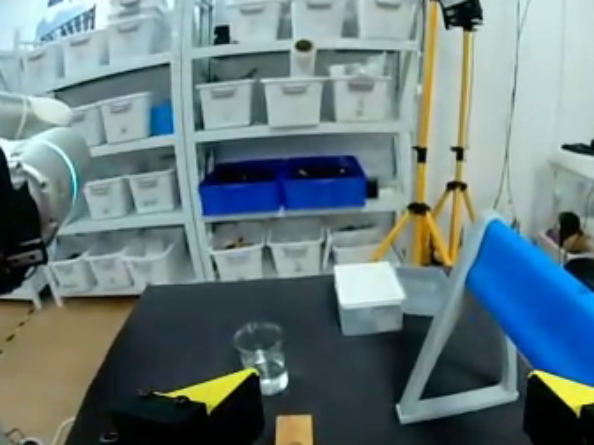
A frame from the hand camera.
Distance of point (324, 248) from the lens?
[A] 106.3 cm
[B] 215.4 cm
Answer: B
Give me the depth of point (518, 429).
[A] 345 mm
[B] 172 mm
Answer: A
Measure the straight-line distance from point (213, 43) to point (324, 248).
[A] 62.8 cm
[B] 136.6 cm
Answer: B
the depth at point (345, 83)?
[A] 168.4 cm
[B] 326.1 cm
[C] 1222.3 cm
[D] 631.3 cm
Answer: A
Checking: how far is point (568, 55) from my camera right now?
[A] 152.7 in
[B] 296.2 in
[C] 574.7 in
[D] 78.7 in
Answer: D
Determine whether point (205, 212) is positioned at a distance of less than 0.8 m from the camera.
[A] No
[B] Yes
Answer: A
